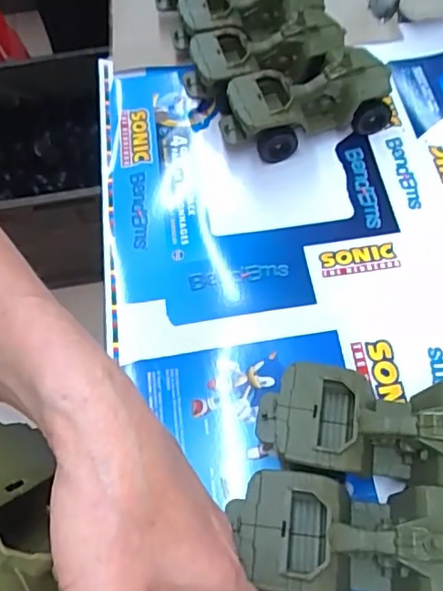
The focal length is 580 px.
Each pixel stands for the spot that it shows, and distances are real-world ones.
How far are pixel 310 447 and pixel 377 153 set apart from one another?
361 millimetres

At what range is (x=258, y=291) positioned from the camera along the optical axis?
572mm

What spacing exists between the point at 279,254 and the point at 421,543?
295 mm

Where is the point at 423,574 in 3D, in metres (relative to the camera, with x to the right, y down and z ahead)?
(0.134, 0.184, 0.391)

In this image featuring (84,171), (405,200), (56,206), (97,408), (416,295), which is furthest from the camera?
(84,171)

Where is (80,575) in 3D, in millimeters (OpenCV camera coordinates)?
(-45, 90, 193)

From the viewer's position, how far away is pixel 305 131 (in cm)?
63.0

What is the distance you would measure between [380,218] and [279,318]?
160 millimetres

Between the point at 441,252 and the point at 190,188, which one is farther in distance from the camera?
the point at 190,188

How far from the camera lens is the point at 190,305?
57.1cm

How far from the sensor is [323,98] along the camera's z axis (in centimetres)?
61.9

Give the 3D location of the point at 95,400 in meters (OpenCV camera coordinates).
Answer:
(-0.045, 0.038, 0.211)

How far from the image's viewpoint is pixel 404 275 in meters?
0.568

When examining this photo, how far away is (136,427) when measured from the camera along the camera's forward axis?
0.213 m

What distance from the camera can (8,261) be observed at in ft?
0.862

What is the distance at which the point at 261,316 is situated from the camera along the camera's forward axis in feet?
1.831

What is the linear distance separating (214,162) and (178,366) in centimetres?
25.9

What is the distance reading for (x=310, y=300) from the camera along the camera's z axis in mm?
563

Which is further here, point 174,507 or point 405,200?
point 405,200

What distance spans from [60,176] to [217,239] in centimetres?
80.9

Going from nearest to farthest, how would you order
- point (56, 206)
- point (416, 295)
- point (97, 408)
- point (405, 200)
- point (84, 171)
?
point (97, 408) → point (416, 295) → point (405, 200) → point (56, 206) → point (84, 171)

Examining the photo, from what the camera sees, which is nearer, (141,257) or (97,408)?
(97,408)

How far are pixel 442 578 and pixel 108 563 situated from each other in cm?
28.5
